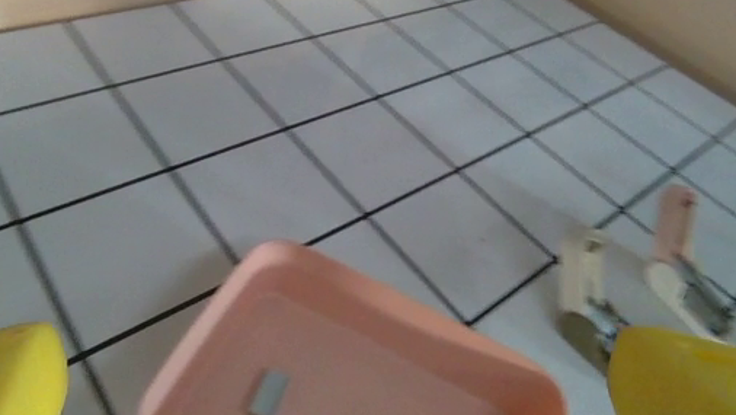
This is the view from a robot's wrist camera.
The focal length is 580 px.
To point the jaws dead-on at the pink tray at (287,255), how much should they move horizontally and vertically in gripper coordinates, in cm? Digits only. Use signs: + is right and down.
[-2.6, 12.8]
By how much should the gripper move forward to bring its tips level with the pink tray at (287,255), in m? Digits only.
0.194
